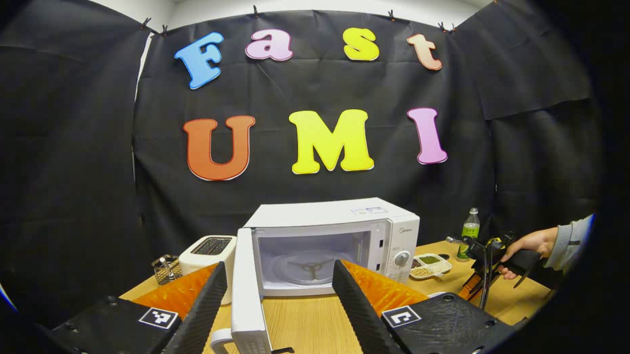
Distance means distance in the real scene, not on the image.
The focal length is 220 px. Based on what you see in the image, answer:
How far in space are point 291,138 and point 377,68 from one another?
56.7 cm

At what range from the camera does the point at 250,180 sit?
819 millimetres

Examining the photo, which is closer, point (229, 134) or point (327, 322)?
point (327, 322)

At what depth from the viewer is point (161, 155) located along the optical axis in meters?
0.738

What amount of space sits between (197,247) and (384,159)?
76.6cm

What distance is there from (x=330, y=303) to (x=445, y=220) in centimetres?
74.1

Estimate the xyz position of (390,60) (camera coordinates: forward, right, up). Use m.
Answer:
(0.885, 0.396, 0.643)

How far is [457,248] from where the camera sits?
25.94 inches

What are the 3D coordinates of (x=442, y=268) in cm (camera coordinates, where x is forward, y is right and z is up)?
(53.3, 40.5, -31.7)

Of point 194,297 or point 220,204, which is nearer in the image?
point 194,297

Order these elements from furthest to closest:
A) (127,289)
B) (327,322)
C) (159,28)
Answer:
(159,28) → (127,289) → (327,322)

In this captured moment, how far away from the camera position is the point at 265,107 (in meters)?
0.832

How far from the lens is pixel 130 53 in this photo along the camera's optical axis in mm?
567

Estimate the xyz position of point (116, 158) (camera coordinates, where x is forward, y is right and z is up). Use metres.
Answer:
(0.588, -0.777, 0.079)

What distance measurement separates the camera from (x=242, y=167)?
815 mm

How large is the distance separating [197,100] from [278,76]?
1.220 ft

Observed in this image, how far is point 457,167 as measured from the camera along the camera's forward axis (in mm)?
878

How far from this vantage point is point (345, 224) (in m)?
0.453

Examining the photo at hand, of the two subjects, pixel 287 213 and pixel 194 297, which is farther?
pixel 287 213

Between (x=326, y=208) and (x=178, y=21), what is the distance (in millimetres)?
1367

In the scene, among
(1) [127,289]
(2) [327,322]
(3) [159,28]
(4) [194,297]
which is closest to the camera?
(4) [194,297]

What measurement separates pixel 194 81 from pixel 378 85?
837 mm

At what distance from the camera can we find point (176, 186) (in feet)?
2.475
